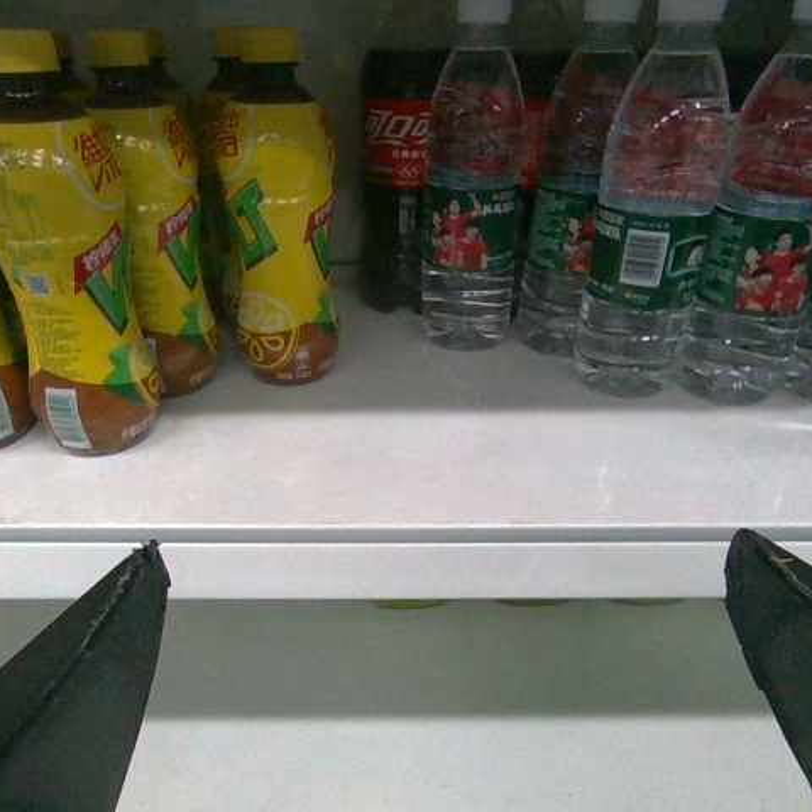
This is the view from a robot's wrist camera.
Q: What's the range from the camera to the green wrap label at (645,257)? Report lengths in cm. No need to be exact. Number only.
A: 38
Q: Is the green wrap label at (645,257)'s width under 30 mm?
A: no
